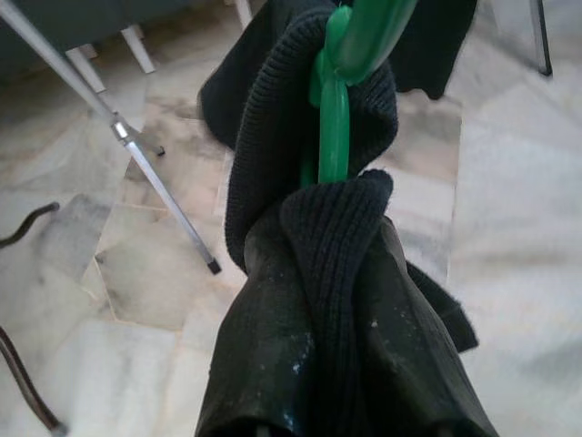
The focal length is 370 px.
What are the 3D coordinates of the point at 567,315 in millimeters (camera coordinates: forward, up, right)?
(709, -185, 549)

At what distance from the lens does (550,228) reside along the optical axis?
0.796 m

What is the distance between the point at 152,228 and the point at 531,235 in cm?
89.4

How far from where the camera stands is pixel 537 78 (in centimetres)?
100.3

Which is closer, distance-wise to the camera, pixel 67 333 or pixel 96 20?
pixel 67 333

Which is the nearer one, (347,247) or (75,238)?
(347,247)

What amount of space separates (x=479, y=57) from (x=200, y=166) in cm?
88.8

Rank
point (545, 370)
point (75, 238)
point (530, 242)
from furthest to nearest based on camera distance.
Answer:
1. point (75, 238)
2. point (530, 242)
3. point (545, 370)

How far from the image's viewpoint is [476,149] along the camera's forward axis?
91.7 centimetres

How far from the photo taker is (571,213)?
808 mm

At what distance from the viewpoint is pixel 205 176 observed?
3.248 ft

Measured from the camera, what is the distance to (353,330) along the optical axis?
2.26 inches

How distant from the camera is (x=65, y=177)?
1.067 m

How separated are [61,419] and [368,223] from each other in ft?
3.026

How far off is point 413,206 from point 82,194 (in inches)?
35.28

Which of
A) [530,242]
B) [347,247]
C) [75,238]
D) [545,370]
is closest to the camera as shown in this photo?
[347,247]

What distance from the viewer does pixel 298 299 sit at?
0.060 metres

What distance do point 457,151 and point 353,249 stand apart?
3.193ft

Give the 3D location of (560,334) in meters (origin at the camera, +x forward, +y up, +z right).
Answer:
(0.693, -0.218, 0.522)

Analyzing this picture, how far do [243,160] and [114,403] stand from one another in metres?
0.827

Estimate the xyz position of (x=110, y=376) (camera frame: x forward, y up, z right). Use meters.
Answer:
(0.764, -0.328, -0.379)

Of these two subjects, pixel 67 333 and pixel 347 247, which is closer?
pixel 347 247

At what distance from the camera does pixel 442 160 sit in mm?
915
